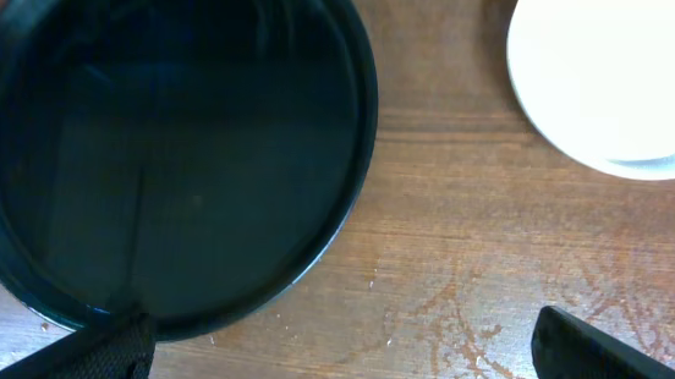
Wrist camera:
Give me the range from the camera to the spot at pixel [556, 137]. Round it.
about 28 cm
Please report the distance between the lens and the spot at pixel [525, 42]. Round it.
about 29 cm
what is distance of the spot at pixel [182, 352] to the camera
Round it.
about 31 cm
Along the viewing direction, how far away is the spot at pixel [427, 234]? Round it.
about 30 cm
